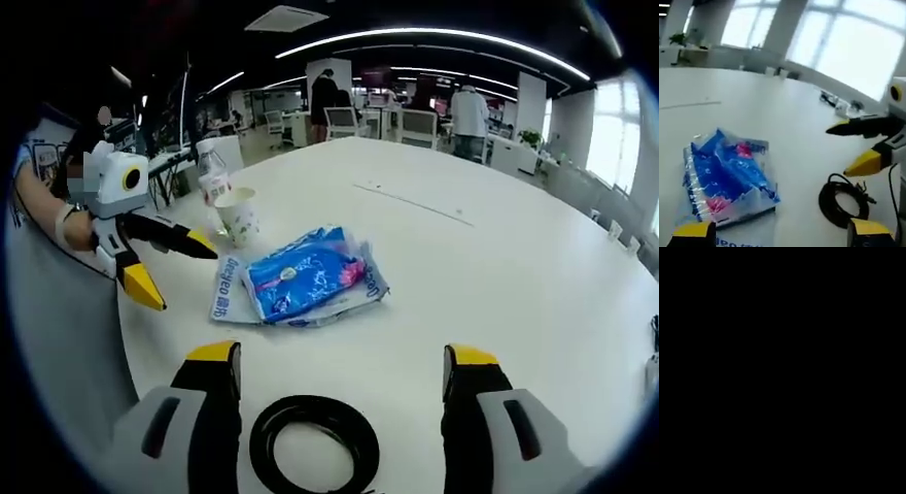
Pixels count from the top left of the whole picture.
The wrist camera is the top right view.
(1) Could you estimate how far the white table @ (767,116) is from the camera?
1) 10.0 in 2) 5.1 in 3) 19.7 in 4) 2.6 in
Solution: 3
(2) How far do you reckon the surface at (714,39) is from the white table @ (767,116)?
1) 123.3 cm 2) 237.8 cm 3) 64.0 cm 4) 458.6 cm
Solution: 4
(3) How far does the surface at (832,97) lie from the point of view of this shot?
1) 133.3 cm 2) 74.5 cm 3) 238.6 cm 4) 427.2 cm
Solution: 1
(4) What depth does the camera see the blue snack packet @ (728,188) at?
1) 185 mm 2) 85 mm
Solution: 1
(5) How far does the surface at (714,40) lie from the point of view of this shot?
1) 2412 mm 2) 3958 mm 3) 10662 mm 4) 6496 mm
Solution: 2
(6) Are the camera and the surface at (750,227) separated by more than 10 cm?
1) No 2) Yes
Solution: 2
